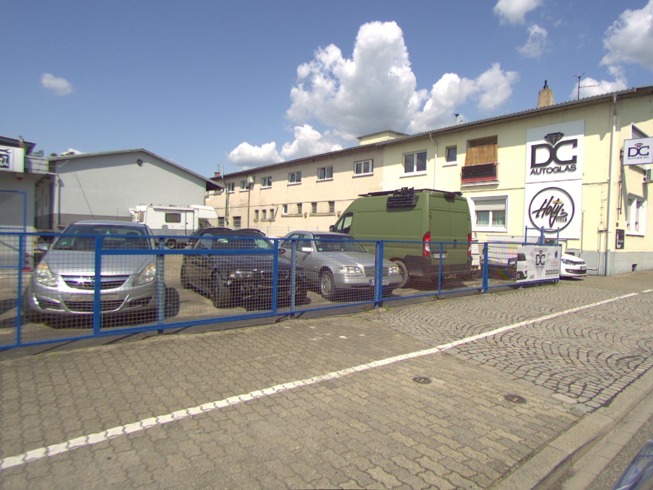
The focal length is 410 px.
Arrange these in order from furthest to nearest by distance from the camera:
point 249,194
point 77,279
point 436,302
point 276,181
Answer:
point 249,194 > point 276,181 > point 436,302 > point 77,279

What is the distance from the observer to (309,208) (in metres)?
32.8

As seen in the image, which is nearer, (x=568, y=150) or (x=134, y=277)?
(x=134, y=277)

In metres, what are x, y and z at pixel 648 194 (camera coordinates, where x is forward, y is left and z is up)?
(18.99, -15.43, 2.34)

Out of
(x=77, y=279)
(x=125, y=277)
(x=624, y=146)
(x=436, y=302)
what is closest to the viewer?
(x=125, y=277)

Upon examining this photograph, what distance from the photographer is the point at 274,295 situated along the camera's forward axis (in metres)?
7.47

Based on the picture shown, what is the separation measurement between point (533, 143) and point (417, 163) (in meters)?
7.06

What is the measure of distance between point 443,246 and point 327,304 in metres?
2.95

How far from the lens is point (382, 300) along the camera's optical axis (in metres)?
7.98

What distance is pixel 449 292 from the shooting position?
9.89m

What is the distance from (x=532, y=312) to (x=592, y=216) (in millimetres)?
12221

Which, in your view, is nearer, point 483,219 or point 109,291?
point 109,291

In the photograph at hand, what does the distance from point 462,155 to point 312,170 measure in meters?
13.6

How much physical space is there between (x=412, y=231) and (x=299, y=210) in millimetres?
24271

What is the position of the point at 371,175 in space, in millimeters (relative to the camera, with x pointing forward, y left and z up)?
(27373, -3047, 4535)

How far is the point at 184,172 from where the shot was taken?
1338 inches

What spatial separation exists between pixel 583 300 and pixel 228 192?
39.1 metres

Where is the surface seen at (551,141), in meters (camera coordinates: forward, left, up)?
(18.30, -10.37, 4.59)

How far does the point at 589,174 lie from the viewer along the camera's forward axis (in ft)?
56.3

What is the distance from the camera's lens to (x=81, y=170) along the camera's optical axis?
2943 cm

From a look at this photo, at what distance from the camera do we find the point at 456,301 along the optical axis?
28.4 feet

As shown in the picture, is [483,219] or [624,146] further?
[483,219]

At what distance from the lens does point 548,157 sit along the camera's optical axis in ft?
60.3
